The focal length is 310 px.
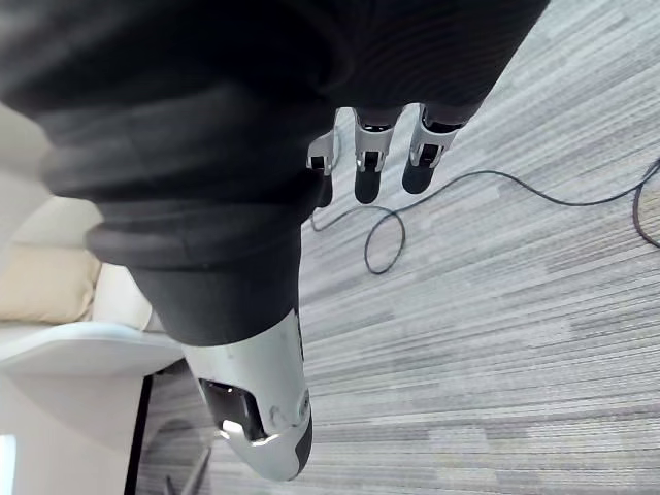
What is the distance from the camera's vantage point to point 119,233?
0.174ft

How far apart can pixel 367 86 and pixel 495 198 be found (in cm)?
69.0

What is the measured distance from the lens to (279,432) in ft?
0.280

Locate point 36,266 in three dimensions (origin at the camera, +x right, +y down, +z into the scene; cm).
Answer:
(-114.3, 3.2, 123.3)

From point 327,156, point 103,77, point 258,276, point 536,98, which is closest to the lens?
point 103,77

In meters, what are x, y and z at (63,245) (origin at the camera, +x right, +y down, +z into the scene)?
(-1.062, -0.052, 1.271)

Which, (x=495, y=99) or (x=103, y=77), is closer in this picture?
(x=103, y=77)

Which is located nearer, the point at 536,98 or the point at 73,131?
the point at 73,131

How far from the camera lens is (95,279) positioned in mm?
1309

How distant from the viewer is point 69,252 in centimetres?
130.7

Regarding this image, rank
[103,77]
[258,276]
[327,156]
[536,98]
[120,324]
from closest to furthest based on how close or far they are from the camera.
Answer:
[103,77] → [258,276] → [327,156] → [536,98] → [120,324]

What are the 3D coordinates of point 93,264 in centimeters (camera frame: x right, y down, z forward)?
(-98.4, 2.5, 133.5)

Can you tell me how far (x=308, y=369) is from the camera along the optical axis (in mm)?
839

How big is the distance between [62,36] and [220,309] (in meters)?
0.047

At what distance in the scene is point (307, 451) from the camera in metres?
0.101

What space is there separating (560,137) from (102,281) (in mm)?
1529

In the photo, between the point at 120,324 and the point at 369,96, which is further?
the point at 120,324

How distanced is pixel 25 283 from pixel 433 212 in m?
1.497

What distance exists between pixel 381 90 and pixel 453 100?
2.7 centimetres

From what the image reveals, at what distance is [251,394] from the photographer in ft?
0.248

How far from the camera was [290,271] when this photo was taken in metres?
0.071

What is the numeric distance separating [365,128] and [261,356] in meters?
0.110

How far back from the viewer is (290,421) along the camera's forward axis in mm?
87
